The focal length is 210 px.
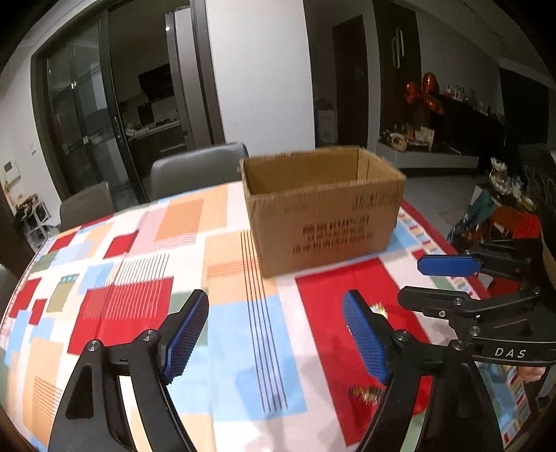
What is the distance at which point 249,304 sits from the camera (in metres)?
0.313

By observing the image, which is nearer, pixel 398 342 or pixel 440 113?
pixel 398 342

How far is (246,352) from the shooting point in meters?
0.252

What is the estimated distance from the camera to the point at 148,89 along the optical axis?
240.1 centimetres

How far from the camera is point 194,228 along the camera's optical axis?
481 millimetres

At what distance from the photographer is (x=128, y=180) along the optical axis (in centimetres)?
135.9

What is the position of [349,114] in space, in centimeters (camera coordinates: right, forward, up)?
(110.5, 268.5, 183.0)

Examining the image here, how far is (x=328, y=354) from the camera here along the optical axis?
239 mm

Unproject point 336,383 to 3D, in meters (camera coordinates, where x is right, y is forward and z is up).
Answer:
(0.074, 0.206, -0.177)

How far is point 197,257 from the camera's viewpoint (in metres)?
0.404

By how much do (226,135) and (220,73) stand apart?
422 mm

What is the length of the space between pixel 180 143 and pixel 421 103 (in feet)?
11.241

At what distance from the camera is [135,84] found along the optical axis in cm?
220.5

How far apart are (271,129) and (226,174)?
0.772 meters

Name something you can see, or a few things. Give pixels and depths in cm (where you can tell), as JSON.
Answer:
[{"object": "gold-wrapped candy", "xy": [368, 395], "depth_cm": 17.5}, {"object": "open-topped cardboard box", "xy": [323, 212], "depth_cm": 27.9}, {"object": "patchwork tablecloth", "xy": [139, 250], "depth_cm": 43.8}, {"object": "cluttered low stand", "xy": [500, 223]}]

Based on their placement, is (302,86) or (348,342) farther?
(302,86)

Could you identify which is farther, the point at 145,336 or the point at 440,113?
the point at 440,113

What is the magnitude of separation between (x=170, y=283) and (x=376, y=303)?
13.93 inches
